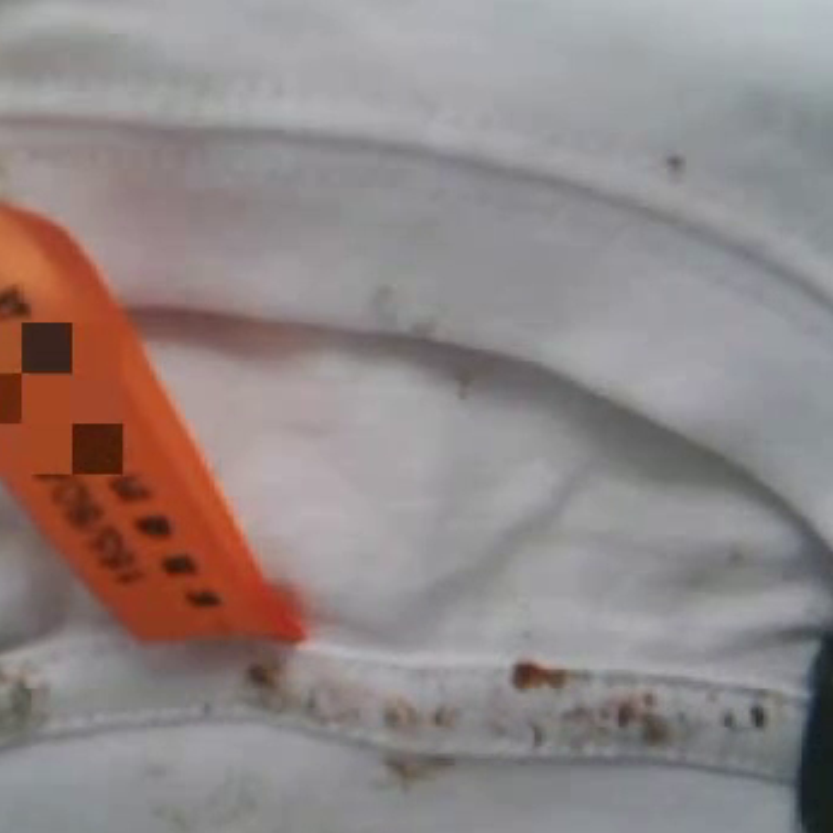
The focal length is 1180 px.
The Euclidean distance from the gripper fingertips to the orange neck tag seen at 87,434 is 40 mm.
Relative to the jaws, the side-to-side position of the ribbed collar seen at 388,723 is 4 mm right.
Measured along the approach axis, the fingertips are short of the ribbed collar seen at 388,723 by 6 mm.
